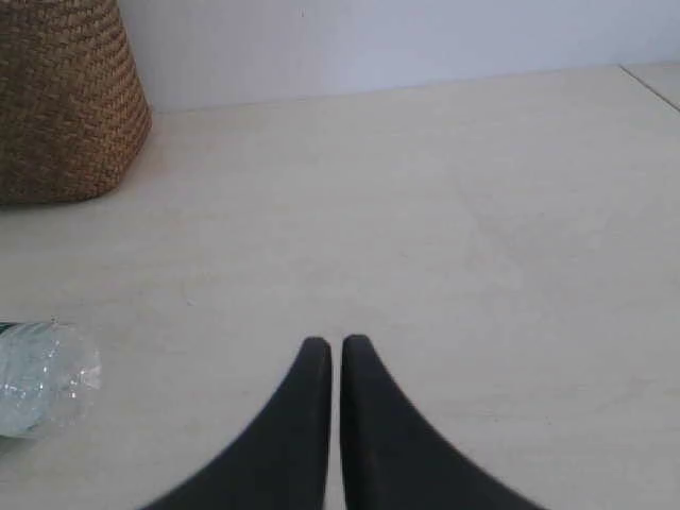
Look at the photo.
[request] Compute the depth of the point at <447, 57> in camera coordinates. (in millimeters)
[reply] About 634 mm
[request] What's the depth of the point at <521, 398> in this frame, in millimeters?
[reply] About 292 mm
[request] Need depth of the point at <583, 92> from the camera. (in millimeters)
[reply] About 595 mm
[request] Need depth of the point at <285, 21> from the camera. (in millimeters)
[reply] About 601 mm
